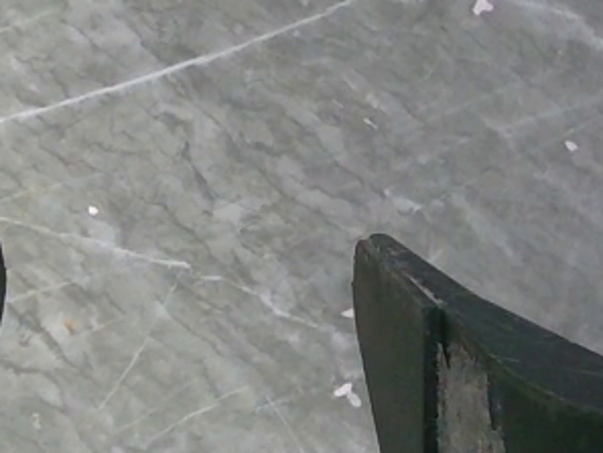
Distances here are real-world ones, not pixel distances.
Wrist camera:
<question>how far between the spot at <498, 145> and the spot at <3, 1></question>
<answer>233 millimeters</answer>
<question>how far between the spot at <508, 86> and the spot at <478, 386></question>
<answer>308 millimeters</answer>
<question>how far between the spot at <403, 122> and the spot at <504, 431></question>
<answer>291 millimeters</answer>
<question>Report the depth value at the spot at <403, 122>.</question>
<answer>366 millimeters</answer>
